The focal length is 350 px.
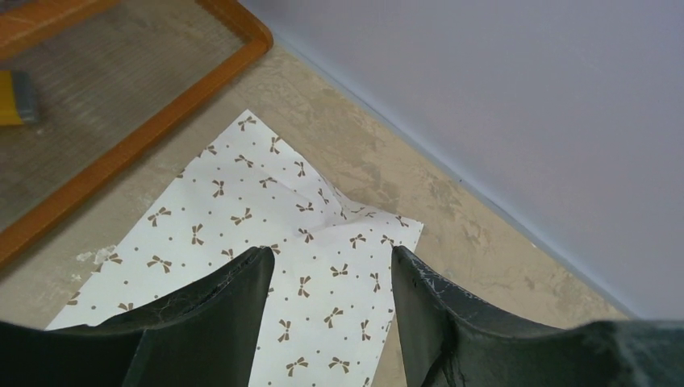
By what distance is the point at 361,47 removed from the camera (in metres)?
0.469

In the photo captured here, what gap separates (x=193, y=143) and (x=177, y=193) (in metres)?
0.113

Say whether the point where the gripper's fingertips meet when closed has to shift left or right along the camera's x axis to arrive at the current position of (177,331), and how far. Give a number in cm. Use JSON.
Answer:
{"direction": "left", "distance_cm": 2.6}

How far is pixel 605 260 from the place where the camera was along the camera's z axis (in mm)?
575

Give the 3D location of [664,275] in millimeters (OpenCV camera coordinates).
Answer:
(500, 123, 541)

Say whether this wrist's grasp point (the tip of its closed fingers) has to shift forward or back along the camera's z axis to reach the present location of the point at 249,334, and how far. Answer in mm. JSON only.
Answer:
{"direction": "back", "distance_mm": 32}

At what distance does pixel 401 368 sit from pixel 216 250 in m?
0.258

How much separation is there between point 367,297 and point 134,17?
41.7 centimetres

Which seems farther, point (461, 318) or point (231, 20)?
point (231, 20)

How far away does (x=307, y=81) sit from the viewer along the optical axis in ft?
1.593

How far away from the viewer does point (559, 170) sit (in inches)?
18.67

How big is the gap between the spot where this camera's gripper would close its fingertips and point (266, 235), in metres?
0.157

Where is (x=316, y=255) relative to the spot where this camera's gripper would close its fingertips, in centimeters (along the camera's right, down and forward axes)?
(-1.9, 2.7, 15.1)

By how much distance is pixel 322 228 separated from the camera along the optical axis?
0.315m

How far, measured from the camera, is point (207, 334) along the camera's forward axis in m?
0.081

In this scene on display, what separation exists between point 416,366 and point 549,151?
0.449 meters

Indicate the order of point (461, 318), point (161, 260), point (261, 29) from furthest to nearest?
point (261, 29) → point (161, 260) → point (461, 318)

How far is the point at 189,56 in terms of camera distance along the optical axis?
1.369 feet

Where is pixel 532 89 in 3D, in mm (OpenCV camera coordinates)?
(216, -125, 401)

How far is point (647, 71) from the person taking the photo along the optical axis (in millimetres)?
334

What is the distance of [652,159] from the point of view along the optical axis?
401 mm

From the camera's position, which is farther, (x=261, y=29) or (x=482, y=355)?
(x=261, y=29)

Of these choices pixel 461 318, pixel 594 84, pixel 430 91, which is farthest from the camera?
pixel 430 91

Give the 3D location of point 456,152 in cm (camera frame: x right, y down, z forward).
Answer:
(17.1, -6.9, 54.0)

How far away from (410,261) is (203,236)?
223 millimetres

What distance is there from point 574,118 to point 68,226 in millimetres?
544
